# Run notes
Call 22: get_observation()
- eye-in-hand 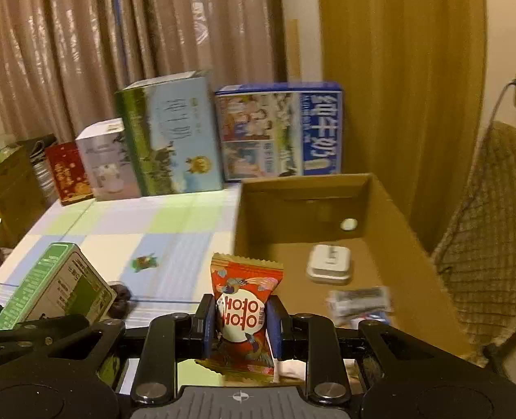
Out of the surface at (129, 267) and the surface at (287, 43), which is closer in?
The surface at (129, 267).
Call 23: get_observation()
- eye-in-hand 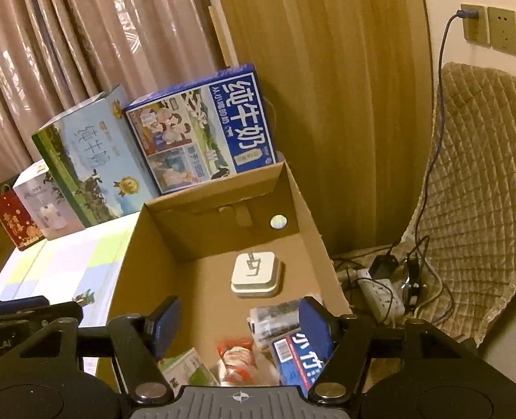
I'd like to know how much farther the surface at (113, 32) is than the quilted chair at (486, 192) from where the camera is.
Something like 68.0 cm.
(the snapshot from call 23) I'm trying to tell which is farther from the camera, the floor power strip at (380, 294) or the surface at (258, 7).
The farther one is the floor power strip at (380, 294).
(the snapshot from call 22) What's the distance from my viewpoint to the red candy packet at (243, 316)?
That's 13.3 cm.
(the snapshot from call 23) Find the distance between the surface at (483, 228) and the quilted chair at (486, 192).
I'd say 8.1 cm.
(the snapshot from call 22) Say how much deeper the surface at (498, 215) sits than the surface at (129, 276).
Estimated 10.5 cm.
